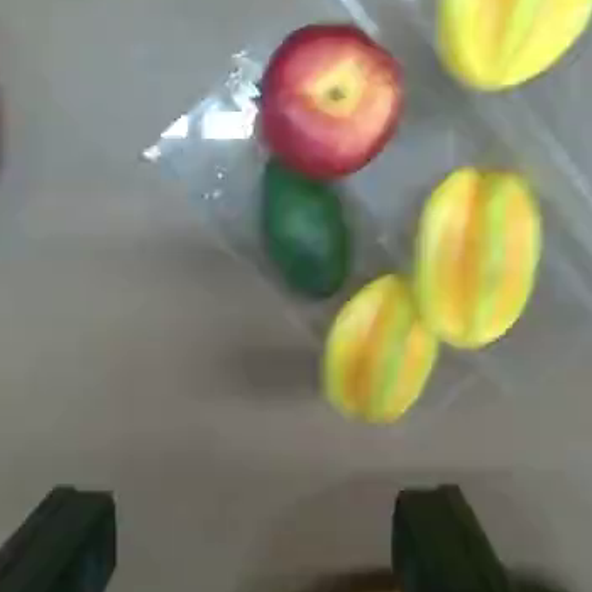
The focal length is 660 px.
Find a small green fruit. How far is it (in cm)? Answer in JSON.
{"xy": [305, 229], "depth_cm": 41.2}
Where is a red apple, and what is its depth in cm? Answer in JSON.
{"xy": [332, 98], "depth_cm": 32.3}
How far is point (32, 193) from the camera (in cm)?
47.5
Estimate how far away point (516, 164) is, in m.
0.496
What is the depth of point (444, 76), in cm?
47.9
